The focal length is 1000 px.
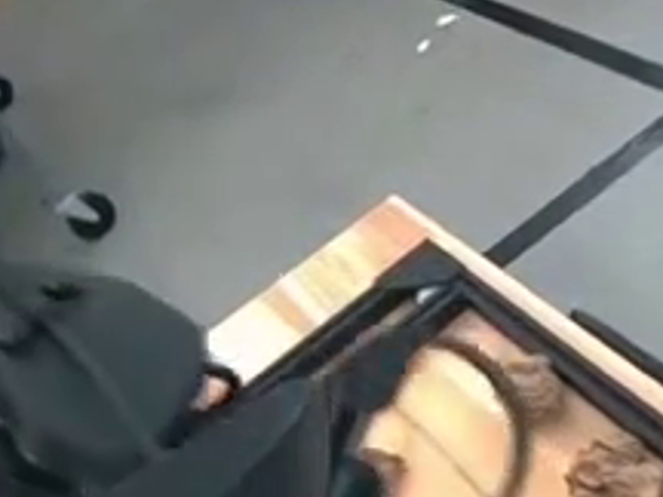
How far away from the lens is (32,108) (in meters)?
3.449

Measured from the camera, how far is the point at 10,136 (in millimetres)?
2593

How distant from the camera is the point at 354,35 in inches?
115.97

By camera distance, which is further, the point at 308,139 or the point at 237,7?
the point at 237,7

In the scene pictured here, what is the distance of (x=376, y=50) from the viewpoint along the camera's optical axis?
9.309 feet

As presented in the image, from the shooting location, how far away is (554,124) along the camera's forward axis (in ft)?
7.399

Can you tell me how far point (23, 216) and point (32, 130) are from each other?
0.525 metres

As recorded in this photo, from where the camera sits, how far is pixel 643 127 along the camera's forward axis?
2115 mm

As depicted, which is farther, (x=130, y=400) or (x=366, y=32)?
(x=366, y=32)

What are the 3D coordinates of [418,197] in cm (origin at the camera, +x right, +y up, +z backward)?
(20.6, 11.6, -226.6)

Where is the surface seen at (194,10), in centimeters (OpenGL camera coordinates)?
(-45.3, 81.8, -351.6)

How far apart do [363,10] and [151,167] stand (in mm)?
789

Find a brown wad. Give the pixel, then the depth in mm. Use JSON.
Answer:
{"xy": [624, 483], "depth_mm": 615}

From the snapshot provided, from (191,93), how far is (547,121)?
4.016 feet

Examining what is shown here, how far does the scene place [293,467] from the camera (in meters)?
0.095

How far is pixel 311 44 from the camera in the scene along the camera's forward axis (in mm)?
3002

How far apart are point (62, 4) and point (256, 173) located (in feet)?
6.031

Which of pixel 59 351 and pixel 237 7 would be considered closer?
pixel 59 351
